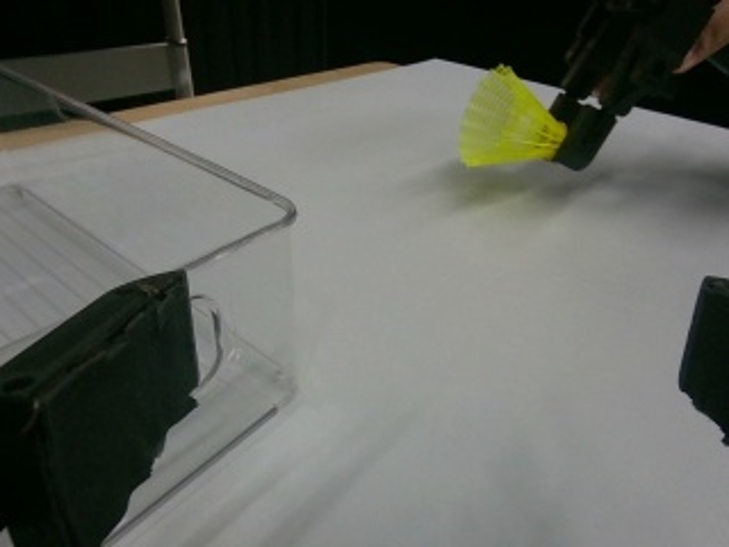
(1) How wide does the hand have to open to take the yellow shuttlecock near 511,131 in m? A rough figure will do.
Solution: Around 0.06 m, I'd say.
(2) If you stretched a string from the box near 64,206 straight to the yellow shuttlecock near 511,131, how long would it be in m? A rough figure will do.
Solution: Just about 0.27 m.
